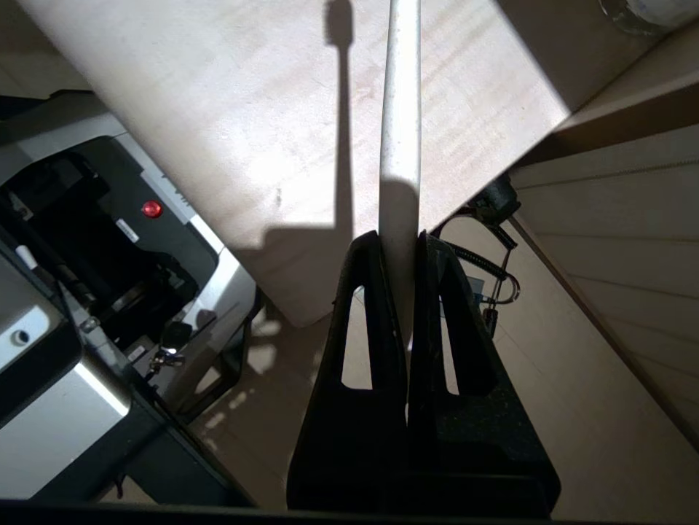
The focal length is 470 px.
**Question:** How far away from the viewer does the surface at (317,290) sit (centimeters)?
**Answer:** It's 27.4 centimeters away.

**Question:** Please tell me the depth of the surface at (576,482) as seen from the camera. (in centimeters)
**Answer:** 116.8 centimeters from the camera.

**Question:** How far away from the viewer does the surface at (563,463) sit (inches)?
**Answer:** 45.5 inches.

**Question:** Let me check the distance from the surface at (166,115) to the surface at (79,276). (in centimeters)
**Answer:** My estimate is 66.1 centimeters.

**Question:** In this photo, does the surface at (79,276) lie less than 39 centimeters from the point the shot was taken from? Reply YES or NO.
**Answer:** NO.

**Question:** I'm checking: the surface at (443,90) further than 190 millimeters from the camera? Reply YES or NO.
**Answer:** YES.

